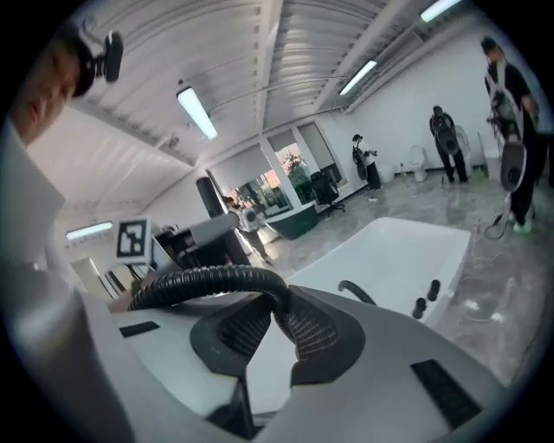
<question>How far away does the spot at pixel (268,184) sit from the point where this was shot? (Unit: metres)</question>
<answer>3.48 m</answer>
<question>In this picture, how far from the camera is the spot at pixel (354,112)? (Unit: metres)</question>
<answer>3.09 m</answer>
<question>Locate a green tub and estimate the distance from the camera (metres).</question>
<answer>(299,221), 2.93 m</answer>
